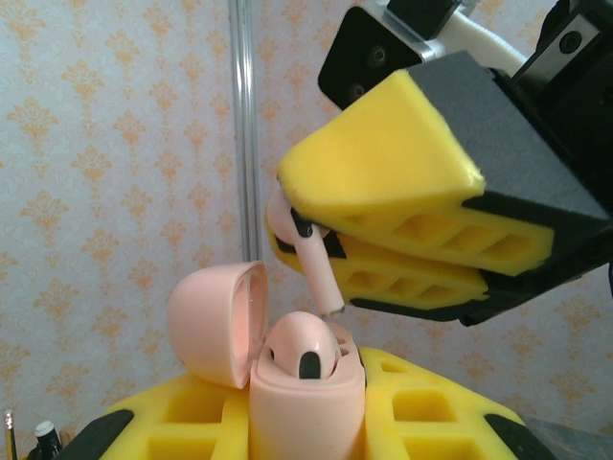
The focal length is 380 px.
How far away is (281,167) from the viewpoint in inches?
3.22

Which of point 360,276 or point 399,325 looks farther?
point 399,325

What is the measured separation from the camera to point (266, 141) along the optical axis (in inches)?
32.69

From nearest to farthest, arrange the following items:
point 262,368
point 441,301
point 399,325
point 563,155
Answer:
point 262,368
point 563,155
point 441,301
point 399,325

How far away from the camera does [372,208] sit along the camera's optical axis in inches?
2.88

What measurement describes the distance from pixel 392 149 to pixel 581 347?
0.690 meters

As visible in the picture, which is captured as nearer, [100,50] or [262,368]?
[262,368]

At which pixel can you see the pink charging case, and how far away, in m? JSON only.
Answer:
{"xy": [306, 407], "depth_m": 0.057}

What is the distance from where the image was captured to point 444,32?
0.144m

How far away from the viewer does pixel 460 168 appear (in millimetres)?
70

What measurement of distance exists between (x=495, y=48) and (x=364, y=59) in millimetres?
48

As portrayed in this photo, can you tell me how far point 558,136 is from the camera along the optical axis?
0.103 metres

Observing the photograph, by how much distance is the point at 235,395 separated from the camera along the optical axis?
0.067m

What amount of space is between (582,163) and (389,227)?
6.2cm

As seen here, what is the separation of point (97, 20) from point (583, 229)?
67.7 centimetres

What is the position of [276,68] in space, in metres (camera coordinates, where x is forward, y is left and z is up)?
(0.792, 0.054, 0.342)

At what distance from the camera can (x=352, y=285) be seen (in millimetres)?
103

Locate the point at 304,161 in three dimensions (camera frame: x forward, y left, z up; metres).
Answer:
(0.080, 0.000, 0.015)
